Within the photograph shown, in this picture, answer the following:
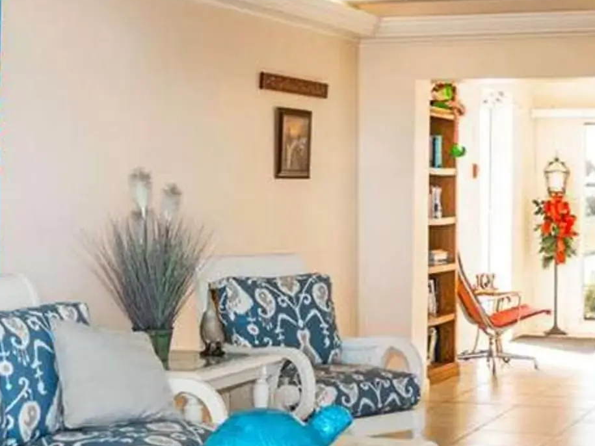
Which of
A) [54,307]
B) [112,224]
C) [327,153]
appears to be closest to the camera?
[54,307]

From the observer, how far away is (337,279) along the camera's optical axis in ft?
28.5

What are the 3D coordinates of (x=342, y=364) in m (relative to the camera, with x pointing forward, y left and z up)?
(6.84, -0.22, -0.68)

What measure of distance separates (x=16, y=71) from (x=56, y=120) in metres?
0.32

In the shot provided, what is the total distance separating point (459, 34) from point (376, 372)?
2.88 m

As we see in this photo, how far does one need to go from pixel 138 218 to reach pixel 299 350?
92cm

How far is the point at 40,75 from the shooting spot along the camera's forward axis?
5732 millimetres

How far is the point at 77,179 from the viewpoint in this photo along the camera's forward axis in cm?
597

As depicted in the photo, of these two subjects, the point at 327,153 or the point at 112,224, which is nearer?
the point at 112,224

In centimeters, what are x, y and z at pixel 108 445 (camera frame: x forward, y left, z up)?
(456, 60, -71)

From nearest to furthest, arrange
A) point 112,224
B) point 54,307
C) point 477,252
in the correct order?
point 54,307 < point 112,224 < point 477,252

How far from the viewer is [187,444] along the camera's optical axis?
476 centimetres

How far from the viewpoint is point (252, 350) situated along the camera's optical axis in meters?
6.19

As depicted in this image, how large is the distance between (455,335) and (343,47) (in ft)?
7.97

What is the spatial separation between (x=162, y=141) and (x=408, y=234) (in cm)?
265

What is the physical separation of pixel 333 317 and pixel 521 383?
2.89 metres

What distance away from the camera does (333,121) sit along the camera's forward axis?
8579mm

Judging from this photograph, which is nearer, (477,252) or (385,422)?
(385,422)

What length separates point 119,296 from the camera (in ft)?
19.9

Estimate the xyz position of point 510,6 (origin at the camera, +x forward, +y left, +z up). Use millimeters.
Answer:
(8613, -1284, 1302)

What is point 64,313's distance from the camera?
5.15 m

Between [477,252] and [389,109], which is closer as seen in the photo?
[389,109]

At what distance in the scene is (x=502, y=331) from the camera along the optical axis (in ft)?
35.8
